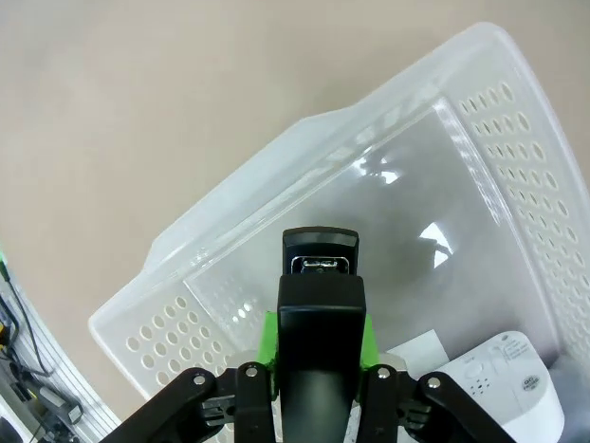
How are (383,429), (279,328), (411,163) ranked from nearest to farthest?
(383,429)
(279,328)
(411,163)

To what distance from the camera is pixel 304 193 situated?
183mm

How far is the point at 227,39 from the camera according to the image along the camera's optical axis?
0.173 meters

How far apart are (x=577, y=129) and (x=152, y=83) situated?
246 mm

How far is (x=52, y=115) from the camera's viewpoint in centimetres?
22.5

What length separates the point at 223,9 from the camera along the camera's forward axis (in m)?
0.170

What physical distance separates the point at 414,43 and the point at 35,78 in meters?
0.300

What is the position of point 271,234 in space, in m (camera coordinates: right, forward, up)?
(-0.013, 0.193, -0.007)

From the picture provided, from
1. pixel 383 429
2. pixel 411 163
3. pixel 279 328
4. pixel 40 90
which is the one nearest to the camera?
pixel 383 429

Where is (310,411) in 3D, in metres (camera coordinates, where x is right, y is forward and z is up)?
(0.006, 0.112, -0.069)

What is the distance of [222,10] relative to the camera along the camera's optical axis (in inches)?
6.69

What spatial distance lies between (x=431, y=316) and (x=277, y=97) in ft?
0.477

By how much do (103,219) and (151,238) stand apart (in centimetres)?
4.7

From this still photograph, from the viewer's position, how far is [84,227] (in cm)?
23.8

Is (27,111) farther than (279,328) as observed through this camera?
Yes

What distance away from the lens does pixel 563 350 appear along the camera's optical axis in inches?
6.11

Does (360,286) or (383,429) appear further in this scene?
(360,286)

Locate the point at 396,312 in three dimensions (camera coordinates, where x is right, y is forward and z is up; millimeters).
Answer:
(57, 183, -50)

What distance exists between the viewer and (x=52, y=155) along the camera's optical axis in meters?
0.234

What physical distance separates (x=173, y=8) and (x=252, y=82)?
78 millimetres

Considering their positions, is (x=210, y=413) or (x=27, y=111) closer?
(x=210, y=413)

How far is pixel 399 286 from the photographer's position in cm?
17.9

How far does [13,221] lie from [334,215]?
12.79 inches
